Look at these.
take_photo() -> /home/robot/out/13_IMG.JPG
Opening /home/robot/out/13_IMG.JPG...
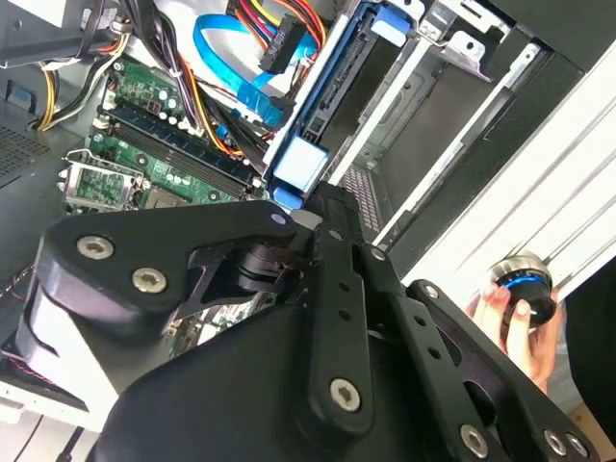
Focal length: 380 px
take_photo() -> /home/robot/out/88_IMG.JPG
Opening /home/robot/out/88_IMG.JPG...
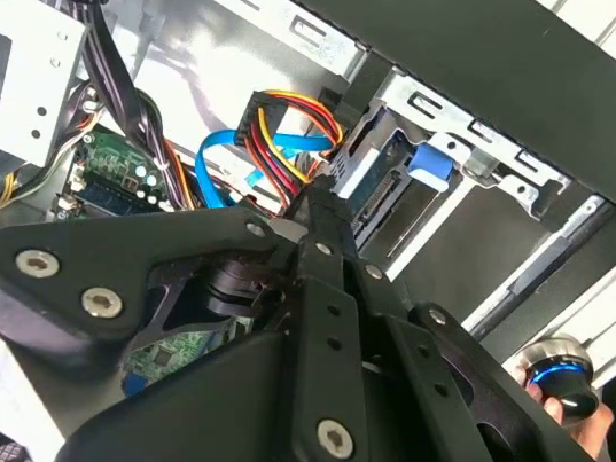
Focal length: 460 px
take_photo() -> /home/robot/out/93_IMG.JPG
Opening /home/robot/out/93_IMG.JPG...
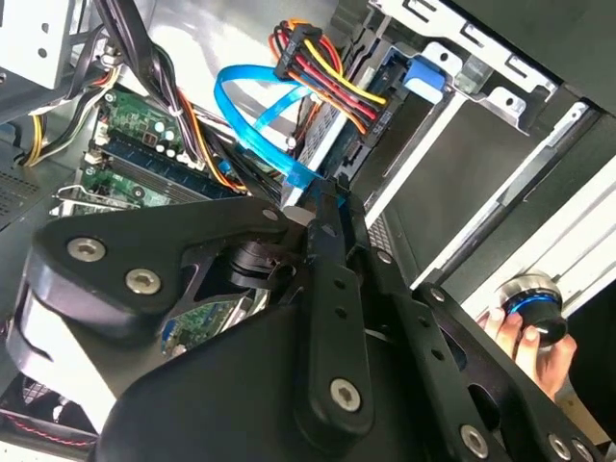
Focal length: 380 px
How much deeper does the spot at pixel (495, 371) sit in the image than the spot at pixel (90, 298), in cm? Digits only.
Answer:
3.5
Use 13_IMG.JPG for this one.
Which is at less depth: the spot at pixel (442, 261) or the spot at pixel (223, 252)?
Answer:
spot at pixel (223, 252)
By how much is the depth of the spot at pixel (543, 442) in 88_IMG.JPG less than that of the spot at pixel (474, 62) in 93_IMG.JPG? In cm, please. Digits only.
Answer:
7.0
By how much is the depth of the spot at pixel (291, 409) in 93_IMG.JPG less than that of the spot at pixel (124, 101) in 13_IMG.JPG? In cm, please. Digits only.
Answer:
26.9
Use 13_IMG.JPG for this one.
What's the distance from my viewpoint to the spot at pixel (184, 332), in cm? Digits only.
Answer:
43.9
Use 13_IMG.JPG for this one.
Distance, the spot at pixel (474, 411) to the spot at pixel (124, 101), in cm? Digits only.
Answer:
35.5
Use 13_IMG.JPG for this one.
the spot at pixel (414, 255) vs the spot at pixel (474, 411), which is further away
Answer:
spot at pixel (414, 255)
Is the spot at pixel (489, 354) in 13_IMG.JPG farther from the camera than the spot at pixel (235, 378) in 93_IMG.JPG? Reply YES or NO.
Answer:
YES.
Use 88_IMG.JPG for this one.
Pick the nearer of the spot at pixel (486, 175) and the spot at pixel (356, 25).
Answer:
spot at pixel (356, 25)
